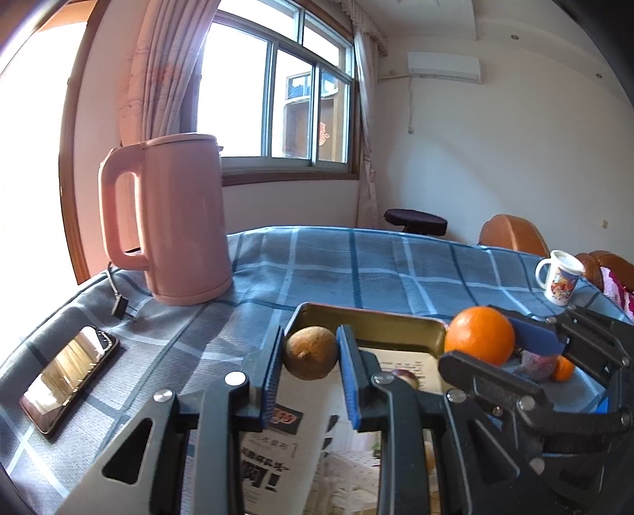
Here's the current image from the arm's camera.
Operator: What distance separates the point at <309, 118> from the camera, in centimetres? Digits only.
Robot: 160.9
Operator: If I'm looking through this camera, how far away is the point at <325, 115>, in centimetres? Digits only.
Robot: 178.5
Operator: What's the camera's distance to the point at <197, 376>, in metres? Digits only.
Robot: 0.189
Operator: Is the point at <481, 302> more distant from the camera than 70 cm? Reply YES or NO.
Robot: NO.
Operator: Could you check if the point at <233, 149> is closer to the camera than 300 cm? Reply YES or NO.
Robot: YES.
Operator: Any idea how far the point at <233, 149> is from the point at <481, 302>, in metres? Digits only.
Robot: 1.333
